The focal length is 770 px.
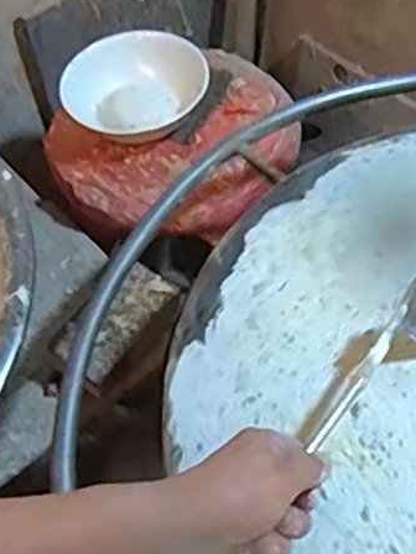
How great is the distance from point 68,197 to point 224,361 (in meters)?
0.413

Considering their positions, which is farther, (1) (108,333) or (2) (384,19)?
(2) (384,19)

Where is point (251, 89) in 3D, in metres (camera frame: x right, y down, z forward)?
(0.059, -0.252, 1.034)

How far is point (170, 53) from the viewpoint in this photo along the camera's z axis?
102.8 centimetres

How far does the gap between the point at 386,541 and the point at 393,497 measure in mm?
31

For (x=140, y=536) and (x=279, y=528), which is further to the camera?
(x=279, y=528)

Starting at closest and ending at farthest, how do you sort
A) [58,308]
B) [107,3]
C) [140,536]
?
[140,536] < [58,308] < [107,3]

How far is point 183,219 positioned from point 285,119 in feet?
0.620

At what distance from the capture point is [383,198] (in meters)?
0.724

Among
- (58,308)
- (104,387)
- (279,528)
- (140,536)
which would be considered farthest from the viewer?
(58,308)

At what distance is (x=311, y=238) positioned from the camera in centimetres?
69.8

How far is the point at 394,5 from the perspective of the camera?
1.179 meters

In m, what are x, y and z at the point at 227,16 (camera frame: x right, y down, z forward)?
(0.034, -0.464, 1.367)

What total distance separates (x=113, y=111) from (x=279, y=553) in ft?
2.290

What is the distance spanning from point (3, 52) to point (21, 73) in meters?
0.046

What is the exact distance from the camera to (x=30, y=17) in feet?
3.705

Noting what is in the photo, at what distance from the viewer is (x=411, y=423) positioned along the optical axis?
0.586m

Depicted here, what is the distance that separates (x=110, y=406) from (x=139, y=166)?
0.298 meters

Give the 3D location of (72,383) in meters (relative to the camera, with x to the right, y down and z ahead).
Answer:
(-0.111, 0.088, 0.631)

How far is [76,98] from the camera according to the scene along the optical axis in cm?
97.9

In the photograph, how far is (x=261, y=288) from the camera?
664 millimetres

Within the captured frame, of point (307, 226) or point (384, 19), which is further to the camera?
point (384, 19)

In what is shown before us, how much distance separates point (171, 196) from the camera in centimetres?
75.7
